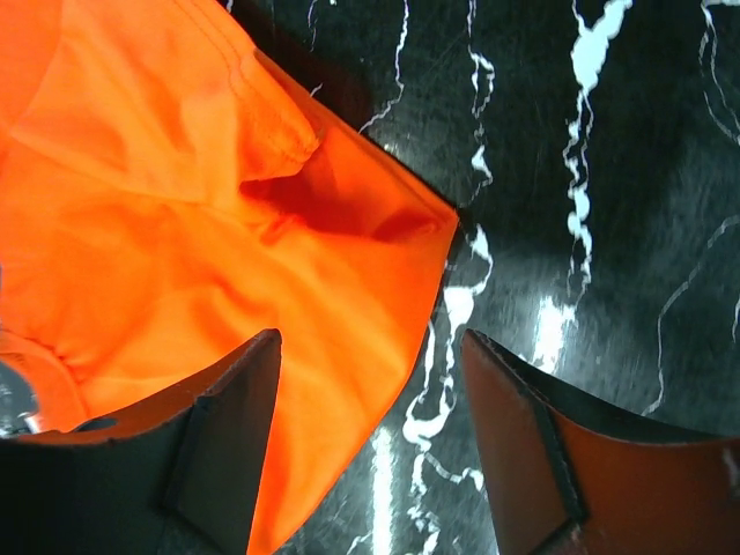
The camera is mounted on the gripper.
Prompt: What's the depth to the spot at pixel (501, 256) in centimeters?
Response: 18.8

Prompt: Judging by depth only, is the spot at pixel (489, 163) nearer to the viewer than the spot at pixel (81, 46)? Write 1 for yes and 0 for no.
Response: 1

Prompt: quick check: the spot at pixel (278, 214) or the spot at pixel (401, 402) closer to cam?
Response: spot at pixel (278, 214)

